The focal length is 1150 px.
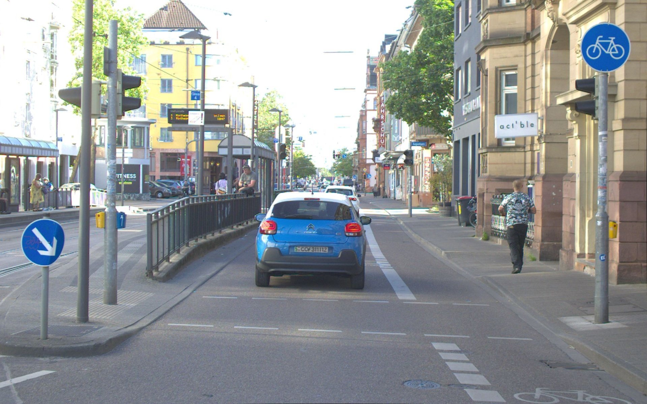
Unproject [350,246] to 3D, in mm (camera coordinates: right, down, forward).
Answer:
(431, 716, 16932)

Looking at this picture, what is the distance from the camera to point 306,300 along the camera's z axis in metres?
15.1

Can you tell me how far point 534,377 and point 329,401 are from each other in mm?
2203

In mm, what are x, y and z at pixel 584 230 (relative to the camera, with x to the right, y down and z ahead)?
(4907, 596, 21528)

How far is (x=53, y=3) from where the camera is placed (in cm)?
7987

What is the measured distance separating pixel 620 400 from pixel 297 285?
31.9ft

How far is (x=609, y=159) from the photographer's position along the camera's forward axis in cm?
2060

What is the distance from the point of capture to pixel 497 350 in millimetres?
10759

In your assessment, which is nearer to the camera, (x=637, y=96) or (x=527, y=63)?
(x=637, y=96)

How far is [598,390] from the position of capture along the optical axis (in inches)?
332

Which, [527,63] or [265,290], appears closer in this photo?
[265,290]

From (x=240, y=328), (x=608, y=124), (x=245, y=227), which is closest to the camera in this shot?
(x=240, y=328)

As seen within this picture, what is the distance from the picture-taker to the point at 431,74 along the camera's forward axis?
6320cm

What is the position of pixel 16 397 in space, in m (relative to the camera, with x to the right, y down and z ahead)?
(-1.89, 1.23, 7.14)

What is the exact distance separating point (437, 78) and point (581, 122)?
39466 mm

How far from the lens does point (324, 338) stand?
35.6 feet

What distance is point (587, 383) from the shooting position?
8.81 meters

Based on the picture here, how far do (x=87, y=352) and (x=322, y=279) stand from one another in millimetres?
9307

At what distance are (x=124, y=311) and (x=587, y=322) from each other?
524 centimetres

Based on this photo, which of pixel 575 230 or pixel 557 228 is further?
pixel 557 228

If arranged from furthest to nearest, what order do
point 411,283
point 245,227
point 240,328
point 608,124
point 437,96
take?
point 437,96, point 245,227, point 608,124, point 411,283, point 240,328

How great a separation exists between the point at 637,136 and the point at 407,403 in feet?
38.2

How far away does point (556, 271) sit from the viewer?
65.9 feet
